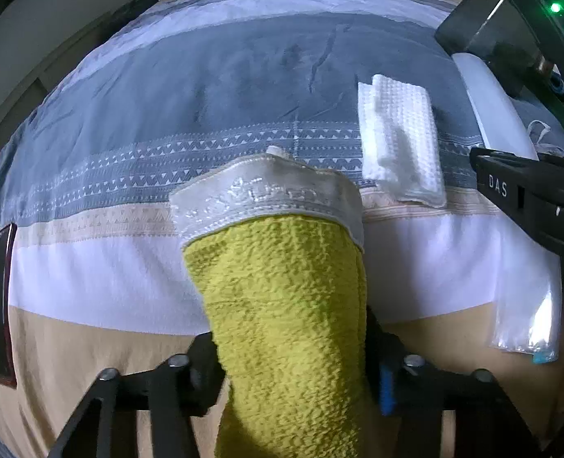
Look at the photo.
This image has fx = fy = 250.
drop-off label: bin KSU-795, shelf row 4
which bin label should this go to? bin KSU-795
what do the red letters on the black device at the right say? the letters are white, not red, and they say DAS.
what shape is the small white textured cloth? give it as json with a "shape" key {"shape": "rectangle"}
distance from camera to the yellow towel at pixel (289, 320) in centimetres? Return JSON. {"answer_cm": 7.0}
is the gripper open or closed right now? it's open, with its two fingers spread apart.
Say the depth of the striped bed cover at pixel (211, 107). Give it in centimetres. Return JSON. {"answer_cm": 17.1}
